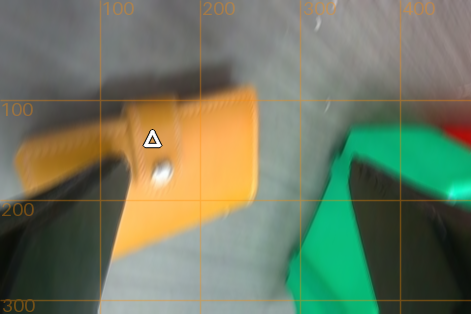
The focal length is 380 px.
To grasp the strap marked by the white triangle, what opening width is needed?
Roughly 20 mm.
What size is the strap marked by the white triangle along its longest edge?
Roughly 41 mm.
